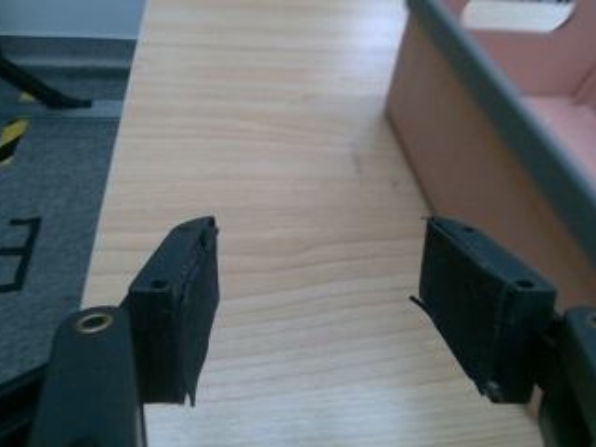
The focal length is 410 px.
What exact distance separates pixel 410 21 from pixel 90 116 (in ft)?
4.004

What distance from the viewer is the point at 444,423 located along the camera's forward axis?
6.53 inches

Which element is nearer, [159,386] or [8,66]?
[159,386]

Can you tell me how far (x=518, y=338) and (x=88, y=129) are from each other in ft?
4.340

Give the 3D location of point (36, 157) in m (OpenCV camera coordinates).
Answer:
(-0.725, -0.183, 1.079)

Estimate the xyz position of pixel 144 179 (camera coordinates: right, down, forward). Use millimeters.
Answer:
(-89, -25, 230)

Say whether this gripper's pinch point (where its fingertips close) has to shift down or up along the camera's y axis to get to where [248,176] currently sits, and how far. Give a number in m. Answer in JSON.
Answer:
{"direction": "up", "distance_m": 0.036}

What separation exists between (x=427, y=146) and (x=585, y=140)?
156mm

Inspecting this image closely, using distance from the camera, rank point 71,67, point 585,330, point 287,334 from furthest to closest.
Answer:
point 71,67 > point 287,334 > point 585,330

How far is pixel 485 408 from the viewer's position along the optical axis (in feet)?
0.564

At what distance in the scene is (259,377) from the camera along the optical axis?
0.167m

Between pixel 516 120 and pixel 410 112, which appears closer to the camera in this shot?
pixel 516 120

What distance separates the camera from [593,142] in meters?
0.309

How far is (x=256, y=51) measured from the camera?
1.116 ft

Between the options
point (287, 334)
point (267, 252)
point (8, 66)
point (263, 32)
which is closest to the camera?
point (287, 334)

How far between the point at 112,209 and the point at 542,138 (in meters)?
0.199

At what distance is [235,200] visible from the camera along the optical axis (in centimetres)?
22.9

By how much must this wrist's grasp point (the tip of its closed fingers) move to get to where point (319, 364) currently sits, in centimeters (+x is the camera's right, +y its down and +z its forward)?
(0.5, 5.3, 6.1)

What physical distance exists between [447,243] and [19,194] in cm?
116.7

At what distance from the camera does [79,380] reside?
0.052 meters

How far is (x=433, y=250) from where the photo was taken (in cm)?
9.8

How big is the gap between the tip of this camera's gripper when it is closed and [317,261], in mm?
96

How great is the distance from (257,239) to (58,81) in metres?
1.411

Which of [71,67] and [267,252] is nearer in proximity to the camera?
[267,252]

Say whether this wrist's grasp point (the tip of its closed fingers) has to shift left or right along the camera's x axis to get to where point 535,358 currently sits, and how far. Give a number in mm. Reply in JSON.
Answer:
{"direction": "right", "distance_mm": 38}

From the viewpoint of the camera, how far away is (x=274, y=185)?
24.1 centimetres

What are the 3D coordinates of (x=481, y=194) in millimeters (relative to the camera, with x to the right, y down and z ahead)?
(85, -13, 192)
